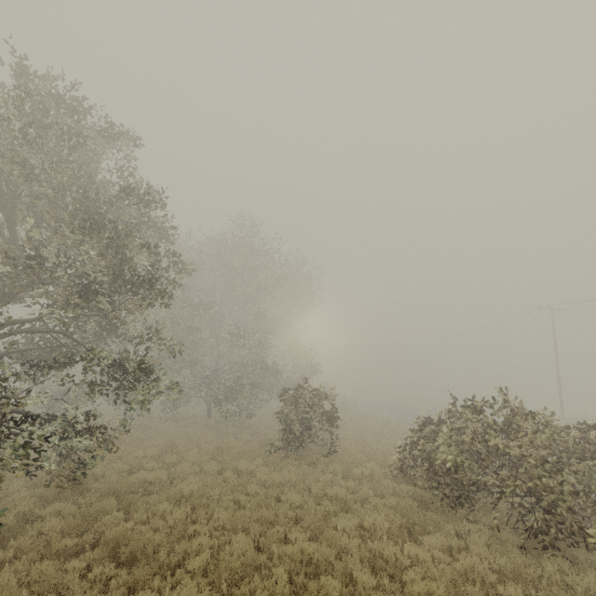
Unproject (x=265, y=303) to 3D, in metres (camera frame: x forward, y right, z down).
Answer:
(32.31, -3.48, 0.56)

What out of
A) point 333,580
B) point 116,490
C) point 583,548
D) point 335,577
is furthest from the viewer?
point 116,490

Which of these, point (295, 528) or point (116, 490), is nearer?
point (295, 528)

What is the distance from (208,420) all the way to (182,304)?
348 inches

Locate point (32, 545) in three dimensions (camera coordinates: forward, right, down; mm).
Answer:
(6328, -5646, 5250)

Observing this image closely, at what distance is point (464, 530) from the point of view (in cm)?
786

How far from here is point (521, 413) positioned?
782 centimetres

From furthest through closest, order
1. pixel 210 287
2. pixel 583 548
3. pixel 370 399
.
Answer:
1. pixel 370 399
2. pixel 210 287
3. pixel 583 548

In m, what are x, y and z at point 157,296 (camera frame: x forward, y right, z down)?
(7.97, -3.75, -0.04)

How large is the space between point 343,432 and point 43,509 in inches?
630

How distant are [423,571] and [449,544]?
66.5 inches

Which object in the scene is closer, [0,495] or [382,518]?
[382,518]

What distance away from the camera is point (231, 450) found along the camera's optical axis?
46.6 ft

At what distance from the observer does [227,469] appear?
1194cm

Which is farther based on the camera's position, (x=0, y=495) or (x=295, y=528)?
(x=0, y=495)

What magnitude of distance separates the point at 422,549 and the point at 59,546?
25.6ft

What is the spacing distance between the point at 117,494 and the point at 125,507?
0.99m

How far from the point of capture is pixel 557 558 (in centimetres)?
661

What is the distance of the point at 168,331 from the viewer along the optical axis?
68.1ft

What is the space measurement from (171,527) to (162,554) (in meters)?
1.44

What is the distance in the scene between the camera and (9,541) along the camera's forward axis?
21.1ft

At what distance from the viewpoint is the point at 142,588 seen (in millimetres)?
5340
